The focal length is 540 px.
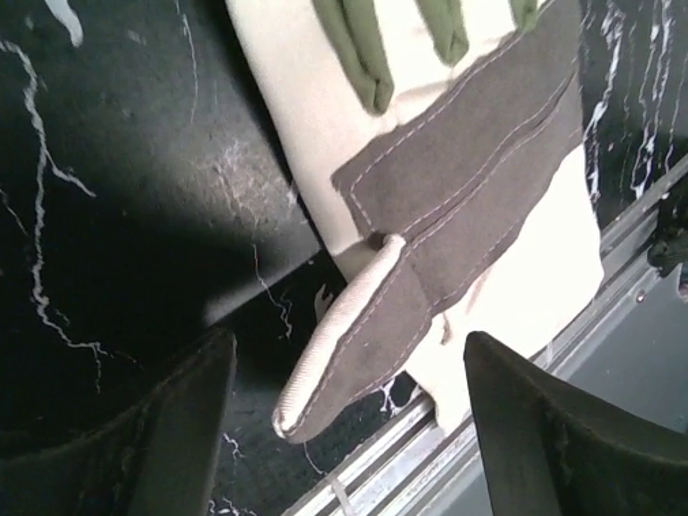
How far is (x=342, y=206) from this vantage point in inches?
6.33

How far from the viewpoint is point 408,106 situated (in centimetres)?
16.0

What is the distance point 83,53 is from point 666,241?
0.39m

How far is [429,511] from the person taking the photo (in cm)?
28.3

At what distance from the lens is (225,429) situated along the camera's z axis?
0.557ft

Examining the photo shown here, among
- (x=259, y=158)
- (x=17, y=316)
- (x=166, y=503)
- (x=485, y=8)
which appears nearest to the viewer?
(x=166, y=503)

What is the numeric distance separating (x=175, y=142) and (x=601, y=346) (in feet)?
1.12

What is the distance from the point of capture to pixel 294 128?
0.14 metres

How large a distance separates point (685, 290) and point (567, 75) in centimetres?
34.5

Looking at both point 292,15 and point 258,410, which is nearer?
point 292,15

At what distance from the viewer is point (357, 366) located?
167 mm

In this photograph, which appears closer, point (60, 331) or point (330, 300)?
point (60, 331)

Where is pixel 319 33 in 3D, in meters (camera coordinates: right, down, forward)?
(-0.006, -0.058, 0.139)

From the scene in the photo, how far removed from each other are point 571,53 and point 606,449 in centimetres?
18.4

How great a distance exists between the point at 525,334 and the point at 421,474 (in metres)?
0.09

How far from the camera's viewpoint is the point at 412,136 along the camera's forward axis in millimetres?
165

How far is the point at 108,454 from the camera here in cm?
7.3

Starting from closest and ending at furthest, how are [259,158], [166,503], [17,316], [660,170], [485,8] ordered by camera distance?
[166,503] < [17,316] < [259,158] < [485,8] < [660,170]

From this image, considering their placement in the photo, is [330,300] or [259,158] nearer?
[259,158]

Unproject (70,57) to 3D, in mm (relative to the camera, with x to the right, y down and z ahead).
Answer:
(-56, -41, 110)

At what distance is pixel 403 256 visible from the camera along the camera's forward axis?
0.18 metres

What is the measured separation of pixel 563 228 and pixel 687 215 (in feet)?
0.61

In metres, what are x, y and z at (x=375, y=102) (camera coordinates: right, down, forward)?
(0.009, -0.044, 0.152)
